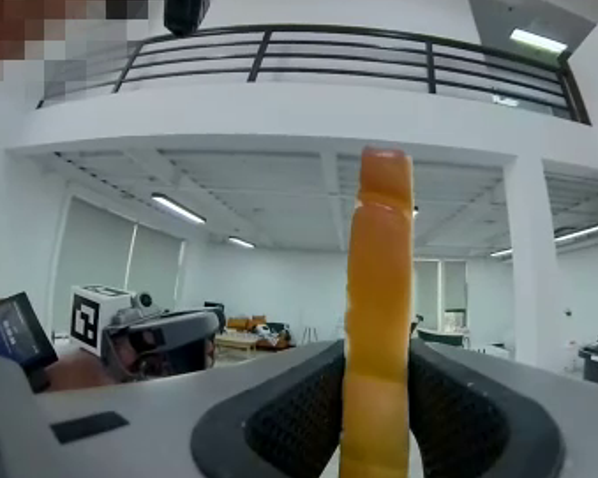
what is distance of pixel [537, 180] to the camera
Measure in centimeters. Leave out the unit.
131.6
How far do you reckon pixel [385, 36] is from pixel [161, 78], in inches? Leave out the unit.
83.4
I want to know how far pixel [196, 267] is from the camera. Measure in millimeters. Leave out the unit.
6886
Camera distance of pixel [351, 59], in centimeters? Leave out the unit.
191.1
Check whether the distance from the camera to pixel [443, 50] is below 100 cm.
No.
